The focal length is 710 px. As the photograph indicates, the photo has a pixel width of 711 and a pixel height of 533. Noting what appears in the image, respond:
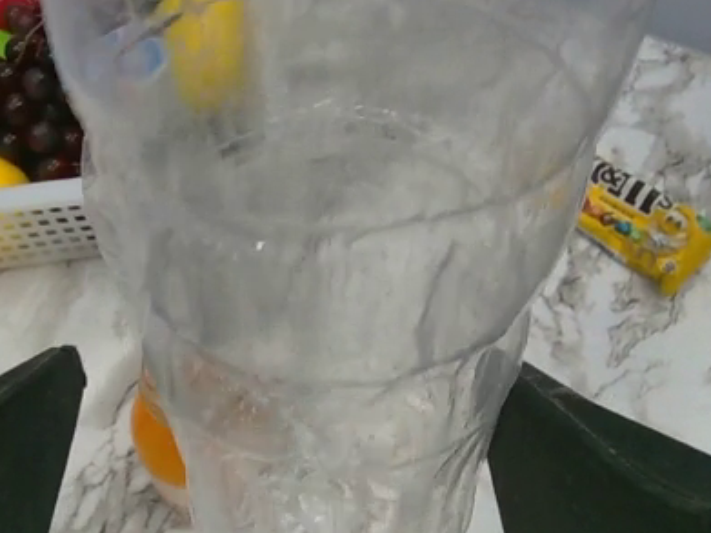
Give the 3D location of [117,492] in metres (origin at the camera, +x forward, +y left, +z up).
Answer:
(0.372, 0.128, -0.121)

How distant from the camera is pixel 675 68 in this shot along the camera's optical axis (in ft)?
2.003

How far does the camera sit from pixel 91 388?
407 mm

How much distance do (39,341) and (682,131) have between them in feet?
1.608

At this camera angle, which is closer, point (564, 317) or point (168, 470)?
point (168, 470)

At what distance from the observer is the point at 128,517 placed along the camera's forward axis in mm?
364

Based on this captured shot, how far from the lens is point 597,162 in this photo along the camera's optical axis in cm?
50.9

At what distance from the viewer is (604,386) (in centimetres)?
42.7

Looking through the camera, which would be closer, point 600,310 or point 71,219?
point 71,219

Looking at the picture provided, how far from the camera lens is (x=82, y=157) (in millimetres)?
440

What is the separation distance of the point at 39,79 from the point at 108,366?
17.9 centimetres

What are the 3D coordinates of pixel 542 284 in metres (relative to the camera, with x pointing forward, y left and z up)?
(0.465, -0.119, -0.012)

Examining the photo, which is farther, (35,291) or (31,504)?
(35,291)

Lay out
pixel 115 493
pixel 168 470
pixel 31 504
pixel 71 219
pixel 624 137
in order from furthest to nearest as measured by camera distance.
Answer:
1. pixel 624 137
2. pixel 71 219
3. pixel 115 493
4. pixel 168 470
5. pixel 31 504

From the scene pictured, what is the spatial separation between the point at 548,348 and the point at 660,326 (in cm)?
7.6

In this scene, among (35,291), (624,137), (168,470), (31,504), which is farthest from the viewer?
(624,137)

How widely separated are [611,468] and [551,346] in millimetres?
366

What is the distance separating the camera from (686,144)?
0.555 m

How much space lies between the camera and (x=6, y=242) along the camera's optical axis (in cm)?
41.5

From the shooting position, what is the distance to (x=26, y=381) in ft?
0.393

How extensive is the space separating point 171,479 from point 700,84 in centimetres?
52.3

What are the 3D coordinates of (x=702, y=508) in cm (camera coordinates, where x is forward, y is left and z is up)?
(7.1, -3.4, -2.4)

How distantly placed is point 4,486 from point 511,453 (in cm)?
8.6
